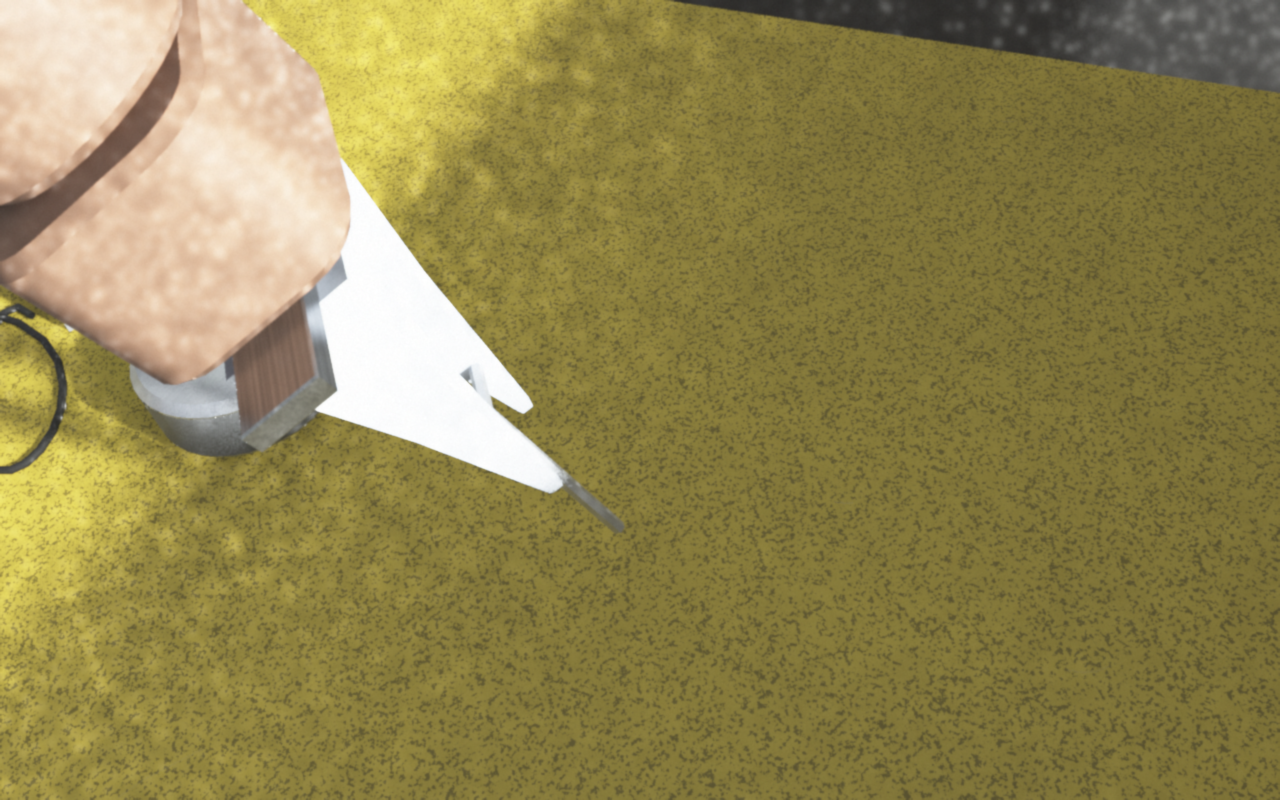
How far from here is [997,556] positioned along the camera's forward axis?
43.3 cm

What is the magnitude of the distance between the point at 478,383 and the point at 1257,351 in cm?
33.4

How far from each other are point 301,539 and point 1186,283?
1.274ft

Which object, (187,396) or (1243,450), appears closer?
(1243,450)

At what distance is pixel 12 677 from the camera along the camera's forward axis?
452mm

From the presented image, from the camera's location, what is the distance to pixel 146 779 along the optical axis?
0.418 m

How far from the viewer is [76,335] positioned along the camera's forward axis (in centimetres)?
57.3

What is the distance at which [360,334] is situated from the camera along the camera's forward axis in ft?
0.826

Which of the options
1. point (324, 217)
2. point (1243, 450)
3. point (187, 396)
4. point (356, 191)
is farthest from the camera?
point (187, 396)

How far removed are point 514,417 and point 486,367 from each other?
171 millimetres

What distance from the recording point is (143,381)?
49.7 centimetres

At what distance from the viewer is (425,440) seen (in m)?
0.286

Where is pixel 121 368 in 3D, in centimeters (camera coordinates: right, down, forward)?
(-24.4, -1.5, 55.4)

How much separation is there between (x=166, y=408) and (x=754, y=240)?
272 mm

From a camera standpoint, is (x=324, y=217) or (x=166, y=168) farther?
(x=324, y=217)

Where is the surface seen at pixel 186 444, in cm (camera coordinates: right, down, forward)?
(-19.4, 1.9, 50.4)

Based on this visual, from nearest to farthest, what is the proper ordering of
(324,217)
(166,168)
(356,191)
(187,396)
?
1. (166,168)
2. (324,217)
3. (356,191)
4. (187,396)

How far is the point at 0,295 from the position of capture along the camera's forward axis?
60.0cm

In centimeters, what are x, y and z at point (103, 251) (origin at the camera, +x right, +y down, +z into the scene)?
(-9.6, -2.7, 21.1)

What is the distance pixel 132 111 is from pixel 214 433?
29.9cm

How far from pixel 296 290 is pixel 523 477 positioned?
10.2 cm

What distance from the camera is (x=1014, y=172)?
1.854ft

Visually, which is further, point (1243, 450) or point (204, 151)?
point (1243, 450)
